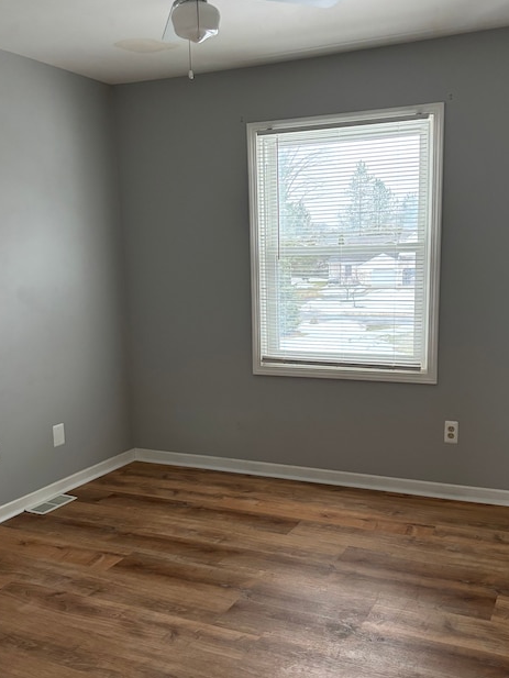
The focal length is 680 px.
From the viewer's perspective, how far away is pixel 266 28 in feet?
11.4

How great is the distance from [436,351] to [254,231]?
4.35 feet

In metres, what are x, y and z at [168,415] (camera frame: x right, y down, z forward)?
(-0.59, 0.53, 4.67)

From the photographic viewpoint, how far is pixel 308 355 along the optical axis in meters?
4.19

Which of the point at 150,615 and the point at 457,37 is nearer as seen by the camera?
the point at 150,615

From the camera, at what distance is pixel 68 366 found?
4236mm

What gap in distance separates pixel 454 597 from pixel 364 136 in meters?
2.50

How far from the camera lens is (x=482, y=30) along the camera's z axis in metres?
3.57

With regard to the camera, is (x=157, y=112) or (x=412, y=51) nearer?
(x=412, y=51)

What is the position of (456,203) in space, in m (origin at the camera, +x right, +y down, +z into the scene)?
(1.10, -0.73, 3.72)

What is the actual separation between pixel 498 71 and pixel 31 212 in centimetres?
264

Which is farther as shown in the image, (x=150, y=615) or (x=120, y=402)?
(x=120, y=402)

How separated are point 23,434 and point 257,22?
2.52m

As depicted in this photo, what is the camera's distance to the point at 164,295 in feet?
15.0

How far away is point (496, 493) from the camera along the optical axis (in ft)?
12.3

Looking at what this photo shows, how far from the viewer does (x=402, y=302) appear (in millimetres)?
3896

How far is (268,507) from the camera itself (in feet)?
12.5

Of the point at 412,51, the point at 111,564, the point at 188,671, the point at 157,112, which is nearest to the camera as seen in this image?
the point at 188,671

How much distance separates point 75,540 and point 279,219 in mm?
2183

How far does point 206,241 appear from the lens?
440 centimetres

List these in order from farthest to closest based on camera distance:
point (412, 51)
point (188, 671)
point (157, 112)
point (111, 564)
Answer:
point (157, 112)
point (412, 51)
point (111, 564)
point (188, 671)

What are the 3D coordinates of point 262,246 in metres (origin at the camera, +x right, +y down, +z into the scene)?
(0.05, -0.57, 4.24)

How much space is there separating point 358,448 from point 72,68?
2842 mm
